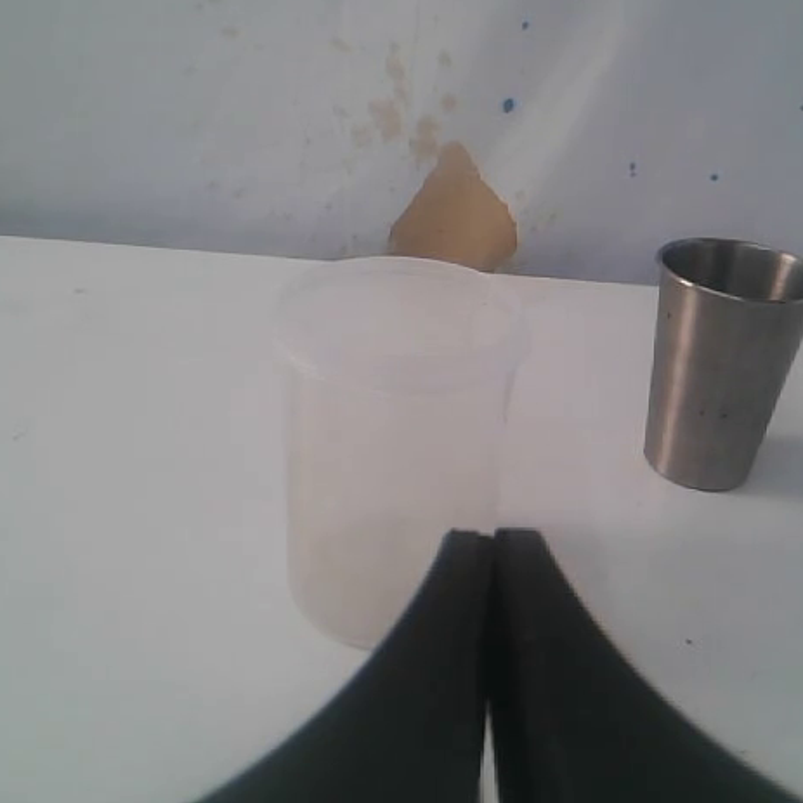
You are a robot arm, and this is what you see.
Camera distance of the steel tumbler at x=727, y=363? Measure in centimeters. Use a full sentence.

Relative to the camera, the steel tumbler at x=727, y=363 sits at a depth of 42.5 cm.

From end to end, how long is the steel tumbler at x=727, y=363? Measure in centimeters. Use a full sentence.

The overall length of the steel tumbler at x=727, y=363 works out to 13.9 cm.

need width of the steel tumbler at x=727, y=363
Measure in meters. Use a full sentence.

The real width of the steel tumbler at x=727, y=363 is roughly 0.068 m.

